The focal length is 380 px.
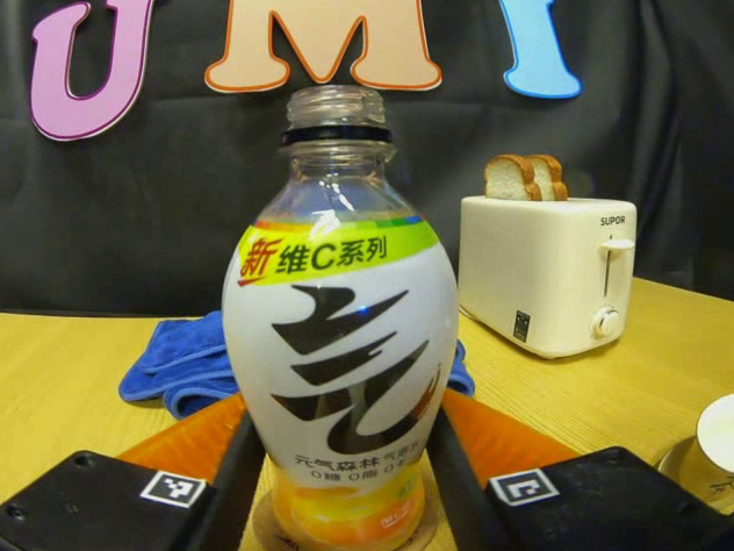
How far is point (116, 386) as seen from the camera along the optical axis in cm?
28.0

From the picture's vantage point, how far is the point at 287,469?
111mm

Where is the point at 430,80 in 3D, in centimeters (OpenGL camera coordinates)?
(11.9, 39.0, -57.4)

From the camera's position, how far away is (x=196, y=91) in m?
0.502

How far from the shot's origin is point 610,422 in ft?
0.758

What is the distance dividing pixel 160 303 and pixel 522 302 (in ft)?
1.867

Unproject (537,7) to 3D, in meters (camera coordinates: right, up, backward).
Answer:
(0.417, 0.684, -0.583)

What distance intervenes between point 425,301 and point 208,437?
0.267 ft

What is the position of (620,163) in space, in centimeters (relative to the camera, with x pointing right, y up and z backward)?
(61.0, 27.5, -69.8)

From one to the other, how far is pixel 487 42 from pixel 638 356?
2.281 feet

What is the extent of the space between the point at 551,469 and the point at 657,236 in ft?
3.229

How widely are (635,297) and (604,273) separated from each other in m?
0.288

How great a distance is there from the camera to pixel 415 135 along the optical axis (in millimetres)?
602

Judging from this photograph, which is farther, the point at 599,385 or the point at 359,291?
the point at 599,385

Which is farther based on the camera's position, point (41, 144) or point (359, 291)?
point (41, 144)

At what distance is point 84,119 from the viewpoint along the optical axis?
0.460 meters

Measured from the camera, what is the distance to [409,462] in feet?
0.371

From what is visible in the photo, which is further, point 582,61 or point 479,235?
point 582,61

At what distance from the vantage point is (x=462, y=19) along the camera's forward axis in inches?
22.30

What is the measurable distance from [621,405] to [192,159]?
0.677m

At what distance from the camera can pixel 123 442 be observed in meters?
0.201

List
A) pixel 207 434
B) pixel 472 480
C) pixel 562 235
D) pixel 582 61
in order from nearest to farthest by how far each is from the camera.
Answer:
1. pixel 472 480
2. pixel 207 434
3. pixel 562 235
4. pixel 582 61

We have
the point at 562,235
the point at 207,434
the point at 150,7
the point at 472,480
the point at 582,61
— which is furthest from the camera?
the point at 582,61
